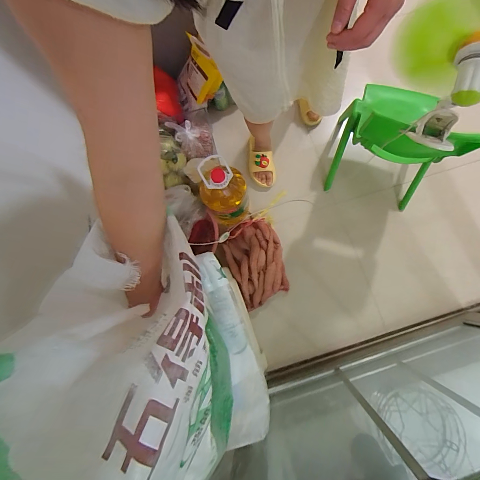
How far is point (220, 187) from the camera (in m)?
0.950
